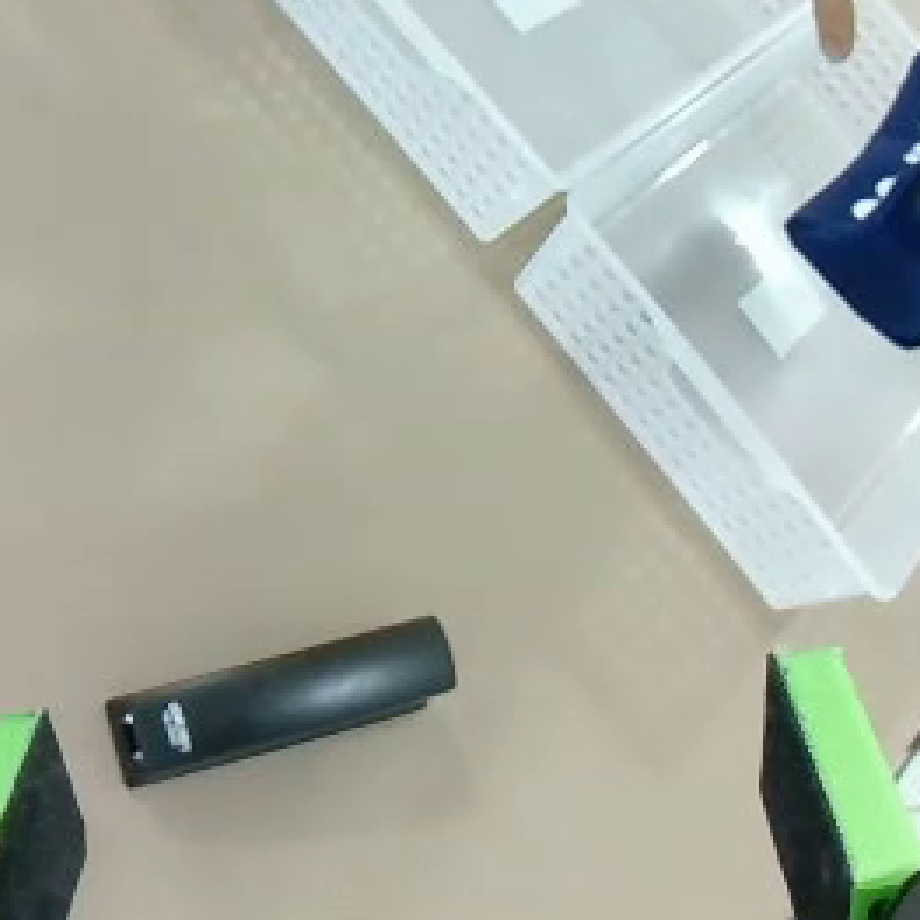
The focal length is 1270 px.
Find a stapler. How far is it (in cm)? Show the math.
Position in the image: (278, 697)
Edge pixels: (118, 745), (453, 656)
Apparent size = √((453 - 118)² + (745 - 656)²) = 347 px
Real size ≈ 12.0 cm
Depth = focal length × real size / apparent size = 1270 × 12.0 / 347 = 43.9 cm
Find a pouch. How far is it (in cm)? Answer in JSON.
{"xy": [907, 194], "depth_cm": 44.8}
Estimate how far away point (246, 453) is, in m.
0.494
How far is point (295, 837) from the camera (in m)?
0.440
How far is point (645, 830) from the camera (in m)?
0.482
